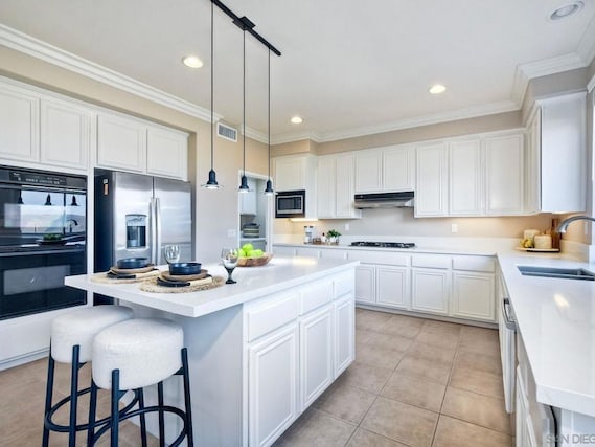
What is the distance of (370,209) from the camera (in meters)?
4.86

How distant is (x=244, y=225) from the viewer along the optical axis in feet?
16.9

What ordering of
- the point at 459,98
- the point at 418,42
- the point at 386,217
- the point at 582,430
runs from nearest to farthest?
the point at 582,430 < the point at 418,42 < the point at 459,98 < the point at 386,217

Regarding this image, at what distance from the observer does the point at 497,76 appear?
3.04 meters

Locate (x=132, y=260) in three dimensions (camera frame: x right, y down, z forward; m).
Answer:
(-0.99, 0.22, 1.83)

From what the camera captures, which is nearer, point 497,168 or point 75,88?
point 75,88

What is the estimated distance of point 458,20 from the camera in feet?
7.30

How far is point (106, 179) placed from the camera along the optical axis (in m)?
3.06

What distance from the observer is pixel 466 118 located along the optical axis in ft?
12.8

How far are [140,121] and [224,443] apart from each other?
333 centimetres

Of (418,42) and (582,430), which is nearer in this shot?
(582,430)

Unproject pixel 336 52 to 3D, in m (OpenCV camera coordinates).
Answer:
(0.34, -1.51, 2.68)

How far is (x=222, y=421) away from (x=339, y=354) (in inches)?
41.6

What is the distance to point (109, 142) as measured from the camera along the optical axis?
320 centimetres

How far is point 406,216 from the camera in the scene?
4558 millimetres

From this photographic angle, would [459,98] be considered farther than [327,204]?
No

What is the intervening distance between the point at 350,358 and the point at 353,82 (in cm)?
270

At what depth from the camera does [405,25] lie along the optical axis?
229 centimetres

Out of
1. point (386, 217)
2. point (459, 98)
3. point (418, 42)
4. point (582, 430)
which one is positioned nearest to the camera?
point (582, 430)

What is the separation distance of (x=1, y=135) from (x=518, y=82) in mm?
4756

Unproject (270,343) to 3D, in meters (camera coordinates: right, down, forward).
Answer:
(-0.14, 0.62, 1.57)

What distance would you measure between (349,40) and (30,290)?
3441 millimetres

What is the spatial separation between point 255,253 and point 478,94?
3.16m
